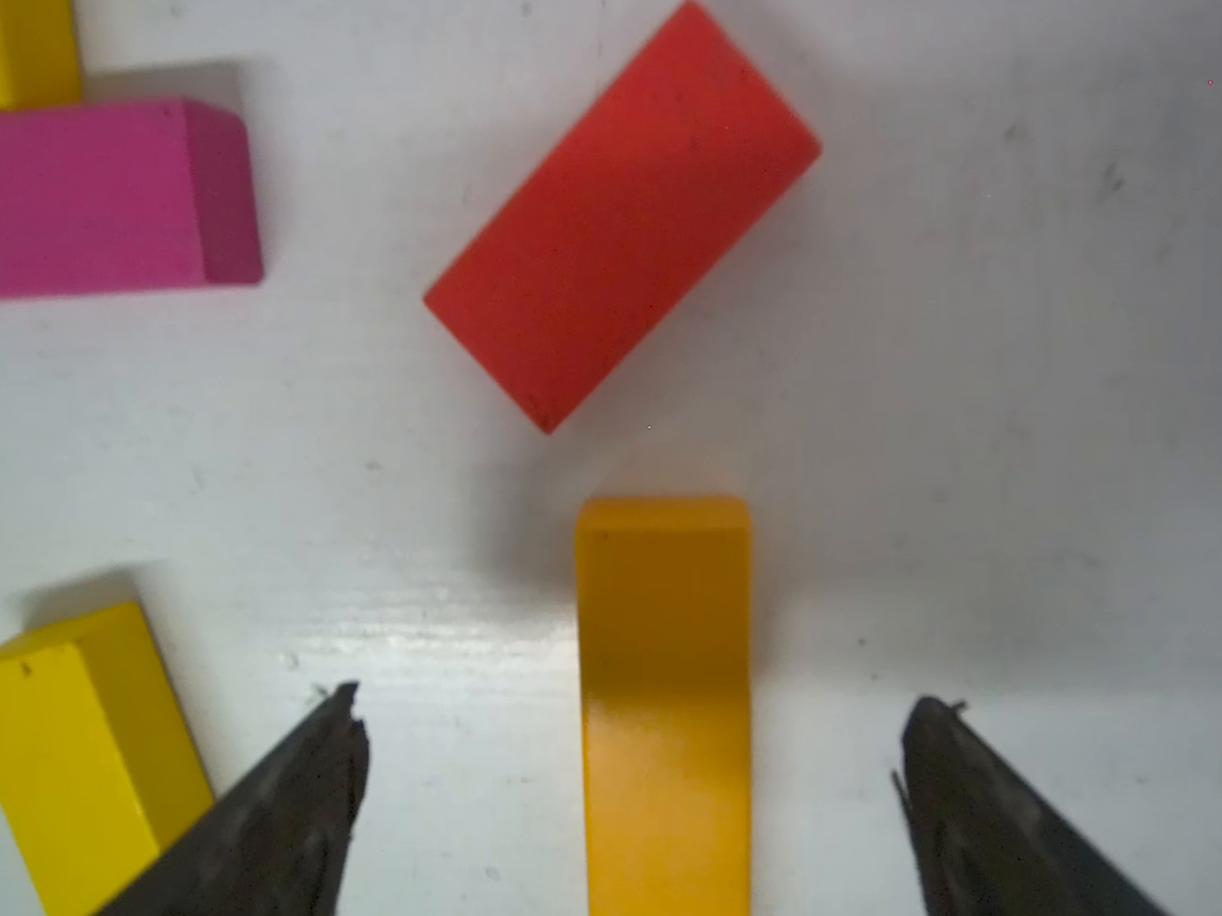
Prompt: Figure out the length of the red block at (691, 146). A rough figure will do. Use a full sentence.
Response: The longest visible dimension of the red block at (691, 146) is 6 centimeters.

